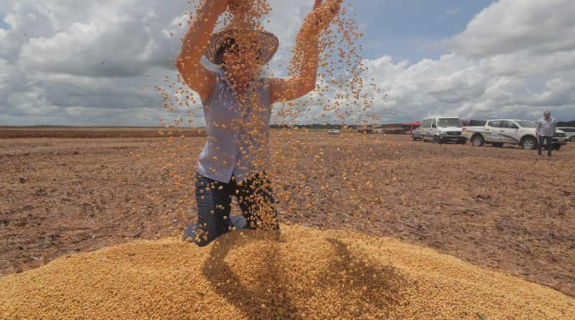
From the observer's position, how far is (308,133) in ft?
7.75

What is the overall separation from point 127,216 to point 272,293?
333cm

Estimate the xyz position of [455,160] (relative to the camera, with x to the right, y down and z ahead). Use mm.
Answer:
(5831, 25, 10656)

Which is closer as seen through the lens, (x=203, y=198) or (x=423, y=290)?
(x=423, y=290)

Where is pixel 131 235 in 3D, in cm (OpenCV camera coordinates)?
(-188, 91, 369)

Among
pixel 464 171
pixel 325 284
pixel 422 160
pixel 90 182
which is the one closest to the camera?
pixel 325 284

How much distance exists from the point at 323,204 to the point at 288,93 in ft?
8.93

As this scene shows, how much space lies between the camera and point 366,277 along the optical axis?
207 centimetres

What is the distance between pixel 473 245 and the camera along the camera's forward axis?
3.52 metres

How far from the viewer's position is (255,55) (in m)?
2.29

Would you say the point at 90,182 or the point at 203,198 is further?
the point at 90,182

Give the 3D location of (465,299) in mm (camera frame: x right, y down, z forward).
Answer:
(1149, 900, 1980)

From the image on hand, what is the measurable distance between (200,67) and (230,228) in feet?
4.47

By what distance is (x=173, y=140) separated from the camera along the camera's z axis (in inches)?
86.4

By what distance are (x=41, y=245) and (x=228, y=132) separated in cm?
266

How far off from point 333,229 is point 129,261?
81.4 inches

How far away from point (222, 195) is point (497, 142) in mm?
19873

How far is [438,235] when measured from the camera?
3.81 m

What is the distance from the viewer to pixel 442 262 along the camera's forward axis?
2.55 meters

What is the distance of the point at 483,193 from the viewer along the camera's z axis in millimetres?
5891

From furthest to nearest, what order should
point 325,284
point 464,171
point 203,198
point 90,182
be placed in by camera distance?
point 464,171, point 90,182, point 203,198, point 325,284

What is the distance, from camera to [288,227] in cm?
334

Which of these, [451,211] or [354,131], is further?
[451,211]
